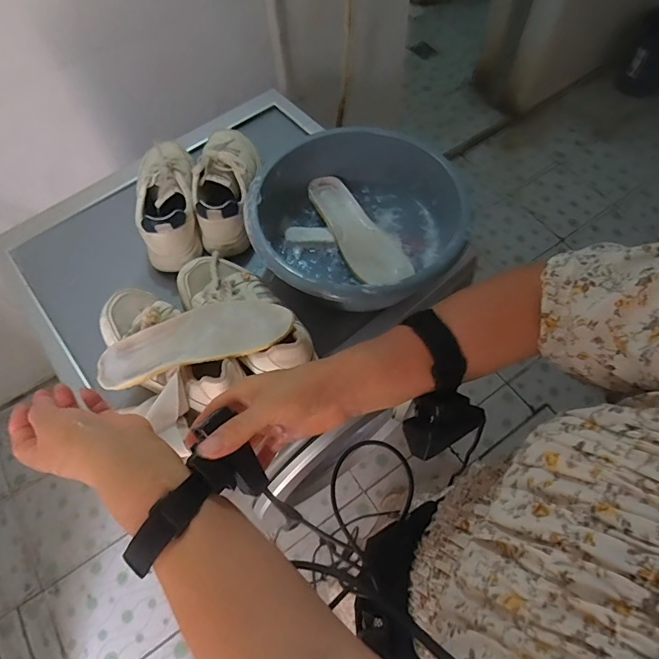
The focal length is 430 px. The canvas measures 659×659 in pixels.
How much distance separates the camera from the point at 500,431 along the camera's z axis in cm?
141.5

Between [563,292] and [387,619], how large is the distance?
35.3 centimetres

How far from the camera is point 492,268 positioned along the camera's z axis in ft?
5.647

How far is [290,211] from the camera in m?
0.694

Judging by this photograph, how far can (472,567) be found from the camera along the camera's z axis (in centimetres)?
27.5

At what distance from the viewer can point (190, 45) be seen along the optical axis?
104.3 cm

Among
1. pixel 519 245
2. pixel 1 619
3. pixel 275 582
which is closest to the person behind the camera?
pixel 275 582

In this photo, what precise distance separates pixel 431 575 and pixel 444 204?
1.715ft

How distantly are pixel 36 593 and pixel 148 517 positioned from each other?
131.7 centimetres

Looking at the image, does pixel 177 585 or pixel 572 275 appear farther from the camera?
pixel 572 275

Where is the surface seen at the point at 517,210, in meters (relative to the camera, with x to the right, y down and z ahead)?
(0.800, -0.506, 1.828)

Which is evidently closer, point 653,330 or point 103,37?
point 653,330

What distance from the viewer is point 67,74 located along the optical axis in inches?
35.81

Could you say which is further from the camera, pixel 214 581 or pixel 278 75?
pixel 278 75

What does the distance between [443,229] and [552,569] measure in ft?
1.720

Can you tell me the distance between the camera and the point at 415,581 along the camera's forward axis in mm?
403

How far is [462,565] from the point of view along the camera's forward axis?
0.287 meters

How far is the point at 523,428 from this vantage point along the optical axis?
4.581ft

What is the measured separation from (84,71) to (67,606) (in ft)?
4.410

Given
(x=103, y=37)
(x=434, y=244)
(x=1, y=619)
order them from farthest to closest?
(x=1, y=619), (x=103, y=37), (x=434, y=244)

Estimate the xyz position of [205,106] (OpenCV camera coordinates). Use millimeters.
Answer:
(-331, -599, 1153)

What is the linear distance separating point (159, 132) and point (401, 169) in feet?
2.467

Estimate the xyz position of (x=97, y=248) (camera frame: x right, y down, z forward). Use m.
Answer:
(-0.363, -0.127, 0.671)
